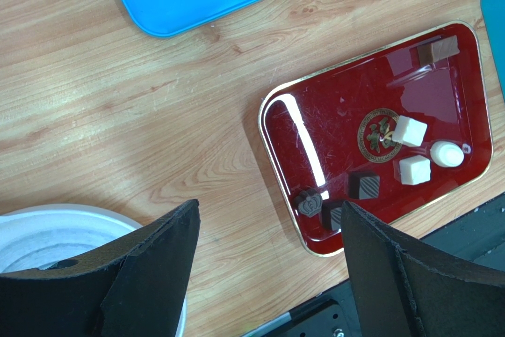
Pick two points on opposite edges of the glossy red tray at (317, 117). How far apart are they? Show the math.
Actual size ≈ 17.2 cm
Edge pixels: (357, 57), (414, 210)
Apparent size = √((414 − 357)² + (210 − 57)²) = 163 px
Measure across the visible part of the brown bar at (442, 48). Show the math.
Actual size ≈ 4.0 cm
Edge pixels: (419, 56), (458, 44)
Apparent size = √((458 − 419)² + (56 − 44)²) = 41 px
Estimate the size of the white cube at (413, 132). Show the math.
Actual size ≈ 2.9 cm
Edge pixels: (395, 127), (424, 136)
Apparent size = √((424 − 395)² + (136 − 127)²) = 30 px
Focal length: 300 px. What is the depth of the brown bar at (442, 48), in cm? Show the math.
Distance = focal length × actual size / apparent size = 300 × 4.0 / 41 = 29.3 cm
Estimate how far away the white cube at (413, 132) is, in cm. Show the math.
Distance = focal length × actual size / apparent size = 300 × 2.9 / 30 = 29.0 cm
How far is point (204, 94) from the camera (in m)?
0.255
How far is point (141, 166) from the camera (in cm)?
25.1
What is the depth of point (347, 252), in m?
0.135
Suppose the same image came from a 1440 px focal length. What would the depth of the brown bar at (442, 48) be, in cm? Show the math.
Distance = focal length × actual size / apparent size = 1440 × 4.0 / 41 = 140.5 cm
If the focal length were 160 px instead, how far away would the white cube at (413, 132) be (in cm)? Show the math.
Distance = focal length × actual size / apparent size = 160 × 2.9 / 30 = 15.5 cm
